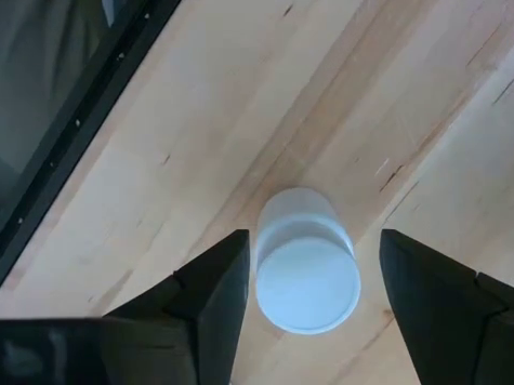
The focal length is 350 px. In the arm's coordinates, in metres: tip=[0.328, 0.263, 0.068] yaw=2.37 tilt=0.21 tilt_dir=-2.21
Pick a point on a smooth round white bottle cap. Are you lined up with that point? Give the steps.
Smooth round white bottle cap: at (306, 279)
Spot straight below the gripper: (324, 246)
Gap right in the picture: about -0.005 m
Gap up in the picture: about -0.009 m
Picture right, in the arm's axes = (cos(yaw), sin(yaw)) = (cos(2.37), sin(2.37)) = (-0.717, 0.697)
Picture up, in the arm's axes = (-sin(yaw), cos(yaw)) = (-0.697, -0.717)
Move = gap right * picture right + gap up * picture up = -0.005 * (-0.717, 0.697) + (-0.009) * (-0.697, -0.717) = (0.010, 0.003) m
Goal = tip + move = (0.328, 0.263) + (0.010, 0.003) = (0.338, 0.266) m
Distance to move = sqrt(0.010^2 + 0.003^2) = 0.010 m
Lined up (within 0.02 m)? 0.010 < 0.02, so yes
